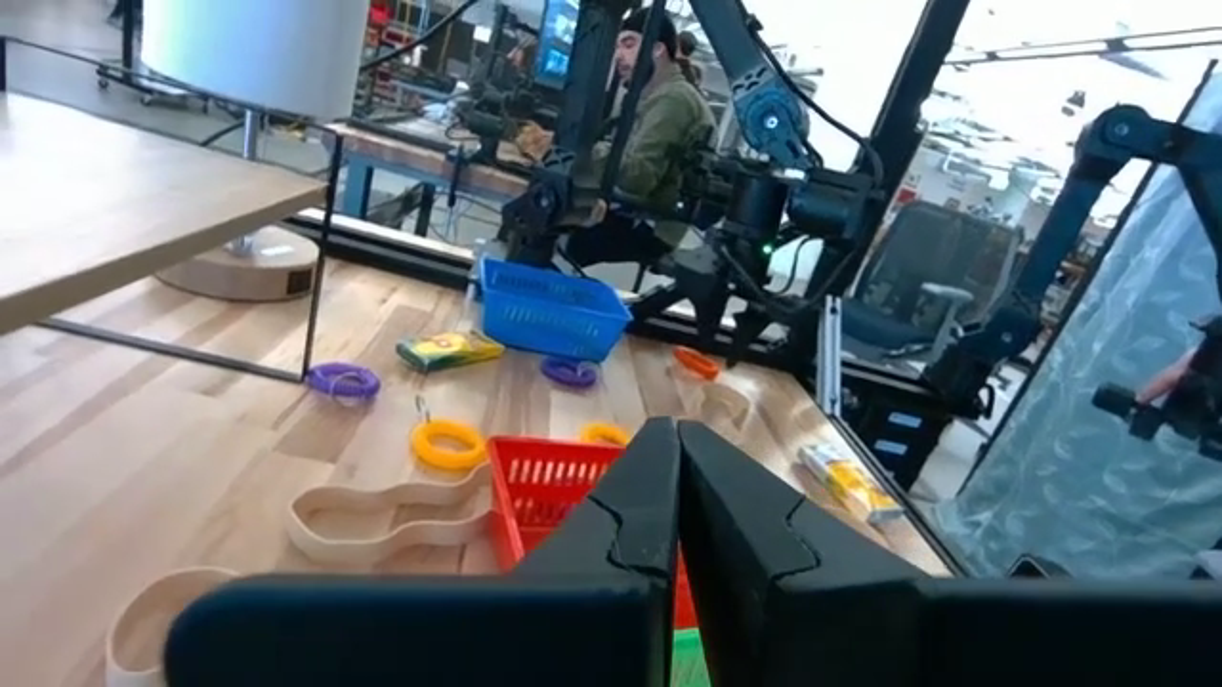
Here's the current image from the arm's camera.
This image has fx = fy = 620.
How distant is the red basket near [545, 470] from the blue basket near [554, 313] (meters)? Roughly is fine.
Around 0.26 meters.
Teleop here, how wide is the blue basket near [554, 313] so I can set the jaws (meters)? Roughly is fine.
I'd put it at 0.14 meters.
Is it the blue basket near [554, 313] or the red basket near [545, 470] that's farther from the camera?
The blue basket, by depth.
